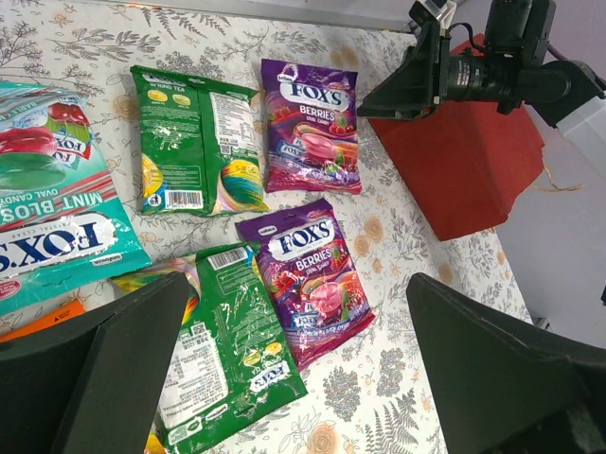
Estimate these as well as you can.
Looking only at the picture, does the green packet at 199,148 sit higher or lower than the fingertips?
higher

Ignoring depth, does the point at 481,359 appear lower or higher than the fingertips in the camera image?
lower

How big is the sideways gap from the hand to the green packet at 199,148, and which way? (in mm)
103 mm left

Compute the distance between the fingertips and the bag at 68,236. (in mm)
228 mm

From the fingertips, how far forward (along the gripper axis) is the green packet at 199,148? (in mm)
219 mm

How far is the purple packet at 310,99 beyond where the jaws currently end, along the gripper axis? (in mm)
364 mm

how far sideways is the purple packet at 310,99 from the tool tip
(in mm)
10 mm right

